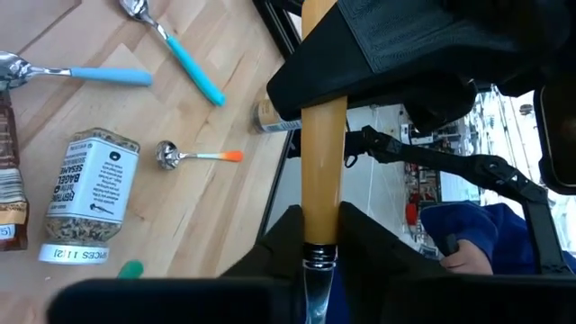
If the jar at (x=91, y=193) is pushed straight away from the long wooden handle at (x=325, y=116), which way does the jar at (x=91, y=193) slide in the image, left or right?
Left
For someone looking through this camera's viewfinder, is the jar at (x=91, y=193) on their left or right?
Left
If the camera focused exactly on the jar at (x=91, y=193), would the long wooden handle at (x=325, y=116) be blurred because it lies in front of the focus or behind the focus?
In front of the focus
